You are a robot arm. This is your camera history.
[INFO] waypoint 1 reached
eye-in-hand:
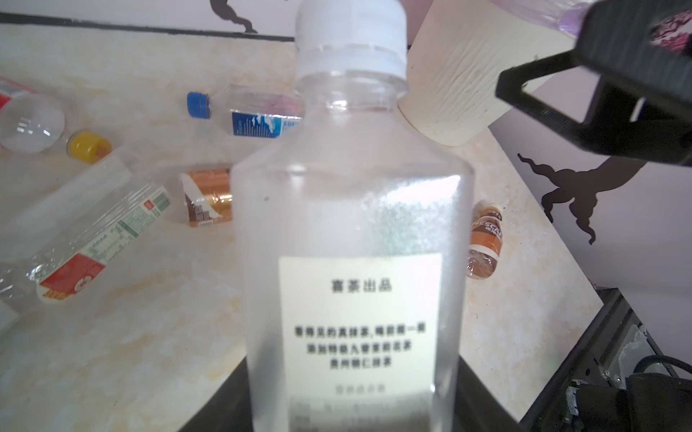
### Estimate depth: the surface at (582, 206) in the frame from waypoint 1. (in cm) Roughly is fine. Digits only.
57

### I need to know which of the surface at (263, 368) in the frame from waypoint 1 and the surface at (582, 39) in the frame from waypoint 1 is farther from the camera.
surface at (582, 39) in the frame from waypoint 1

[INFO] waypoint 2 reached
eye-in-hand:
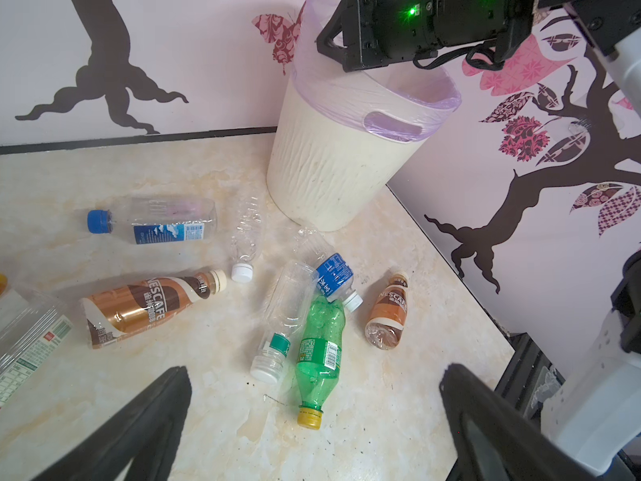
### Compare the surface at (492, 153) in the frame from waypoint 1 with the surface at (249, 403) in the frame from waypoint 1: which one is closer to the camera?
surface at (249, 403) in the frame from waypoint 1

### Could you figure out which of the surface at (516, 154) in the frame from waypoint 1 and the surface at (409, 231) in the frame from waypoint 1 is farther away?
surface at (516, 154) in the frame from waypoint 1

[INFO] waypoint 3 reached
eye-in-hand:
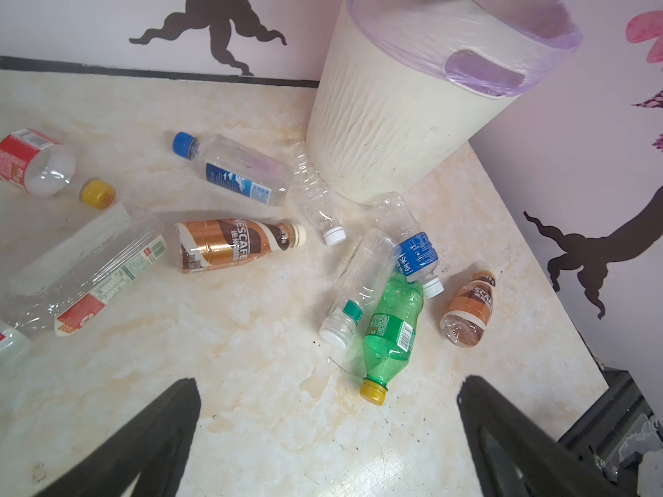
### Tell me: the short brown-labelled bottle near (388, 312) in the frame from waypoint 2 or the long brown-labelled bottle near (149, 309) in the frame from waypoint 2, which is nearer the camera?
long brown-labelled bottle

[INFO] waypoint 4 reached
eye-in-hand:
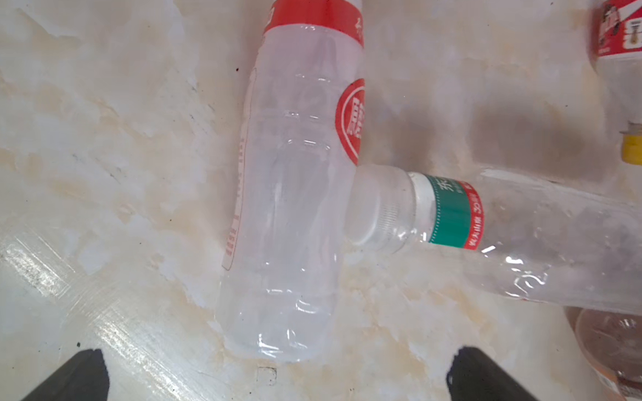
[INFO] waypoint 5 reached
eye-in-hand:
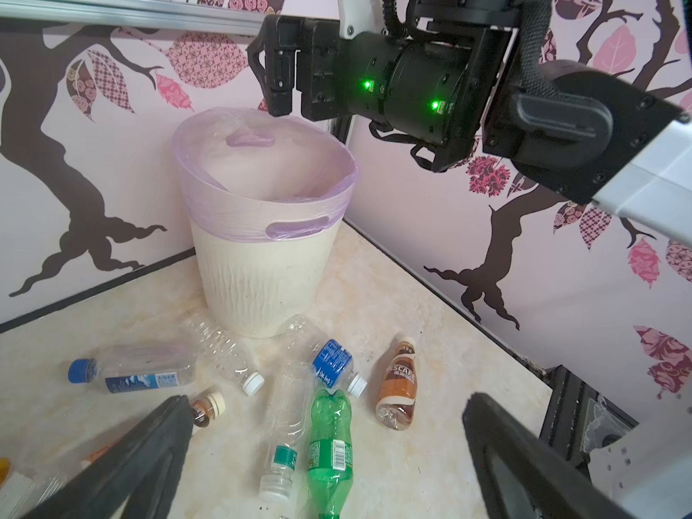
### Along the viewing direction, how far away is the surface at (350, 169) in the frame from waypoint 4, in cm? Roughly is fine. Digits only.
16

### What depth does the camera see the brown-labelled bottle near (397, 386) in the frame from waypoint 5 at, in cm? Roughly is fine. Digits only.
49

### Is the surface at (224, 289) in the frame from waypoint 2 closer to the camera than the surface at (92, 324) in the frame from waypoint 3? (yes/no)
no

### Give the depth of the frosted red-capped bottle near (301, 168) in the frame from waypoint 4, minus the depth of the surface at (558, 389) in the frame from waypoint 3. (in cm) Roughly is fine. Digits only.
-35

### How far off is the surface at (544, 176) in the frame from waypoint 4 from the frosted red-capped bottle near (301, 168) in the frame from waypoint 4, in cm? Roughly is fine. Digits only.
19

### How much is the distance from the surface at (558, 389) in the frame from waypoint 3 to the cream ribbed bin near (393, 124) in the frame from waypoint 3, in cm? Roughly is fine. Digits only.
52

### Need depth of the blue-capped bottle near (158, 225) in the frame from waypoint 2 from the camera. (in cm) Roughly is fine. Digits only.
37

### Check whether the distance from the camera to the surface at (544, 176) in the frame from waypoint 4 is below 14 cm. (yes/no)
no

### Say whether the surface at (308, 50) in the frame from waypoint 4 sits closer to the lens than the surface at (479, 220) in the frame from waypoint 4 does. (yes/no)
yes

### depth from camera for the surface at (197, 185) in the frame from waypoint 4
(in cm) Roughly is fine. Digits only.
19

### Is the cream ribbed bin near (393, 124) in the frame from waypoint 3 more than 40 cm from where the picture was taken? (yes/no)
no

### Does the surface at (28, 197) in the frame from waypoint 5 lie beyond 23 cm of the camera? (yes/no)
yes

